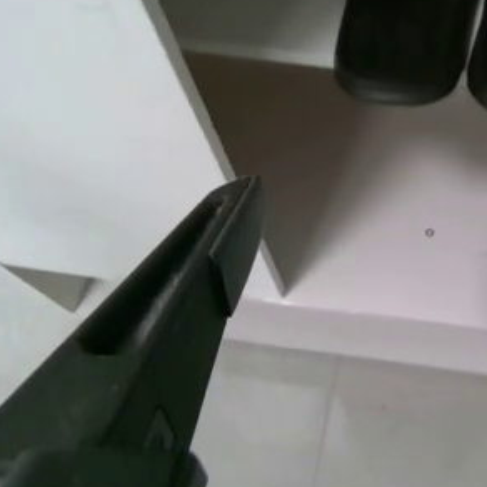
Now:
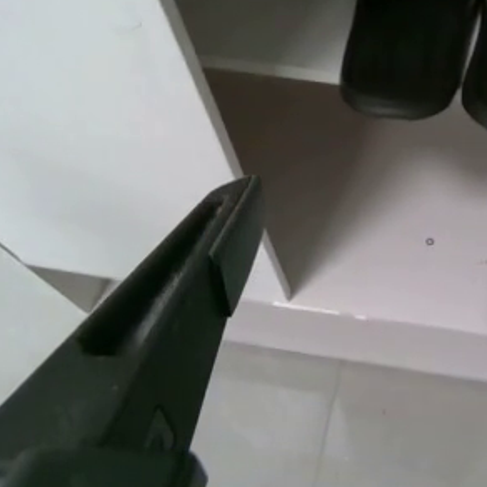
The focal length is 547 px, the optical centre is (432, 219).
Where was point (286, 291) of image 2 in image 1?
[279, 286]
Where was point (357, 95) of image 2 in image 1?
[354, 80]
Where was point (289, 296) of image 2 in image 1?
[283, 291]
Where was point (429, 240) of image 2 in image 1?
[428, 232]
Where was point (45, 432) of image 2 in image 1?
on the gripper
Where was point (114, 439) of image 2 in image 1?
on the gripper
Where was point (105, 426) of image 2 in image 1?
on the gripper
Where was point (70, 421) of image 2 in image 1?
on the gripper
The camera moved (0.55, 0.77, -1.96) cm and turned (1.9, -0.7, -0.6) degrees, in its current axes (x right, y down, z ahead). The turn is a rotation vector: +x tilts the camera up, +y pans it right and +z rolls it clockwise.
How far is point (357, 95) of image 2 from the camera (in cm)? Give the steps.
Match in image 1: (354, 80)
Lens distortion: small
With the camera's turn undone = (354, 80) rotated by (-1.9, 0.7, 0.6) degrees = (363, 99)
Disparity in x = 363 − 357 = 6 px, too small to triangulate
Depth by eye ≈ 30.6 cm
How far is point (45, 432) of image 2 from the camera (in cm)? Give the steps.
Match in image 1: it moves with the camera, so can't triangulate
Depth by eye ≈ 6.2 cm
